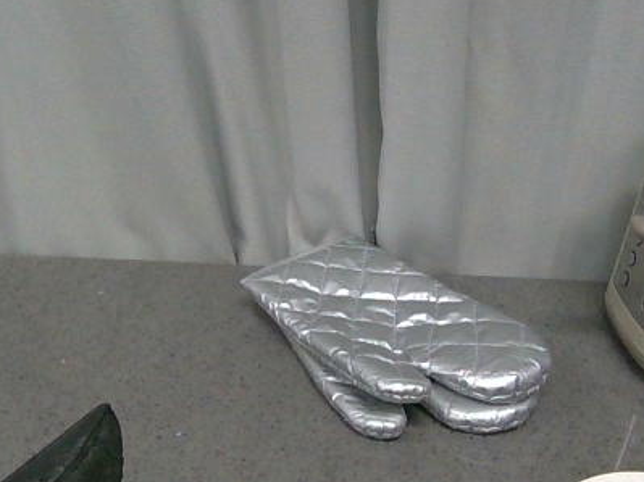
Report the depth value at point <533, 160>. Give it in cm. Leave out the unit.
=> 63.5
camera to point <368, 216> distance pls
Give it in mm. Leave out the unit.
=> 674
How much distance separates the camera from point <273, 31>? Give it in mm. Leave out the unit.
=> 594
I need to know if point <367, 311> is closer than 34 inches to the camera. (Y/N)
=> Y
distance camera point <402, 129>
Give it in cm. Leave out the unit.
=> 60.5
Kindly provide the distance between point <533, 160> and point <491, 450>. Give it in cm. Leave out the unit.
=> 29.7
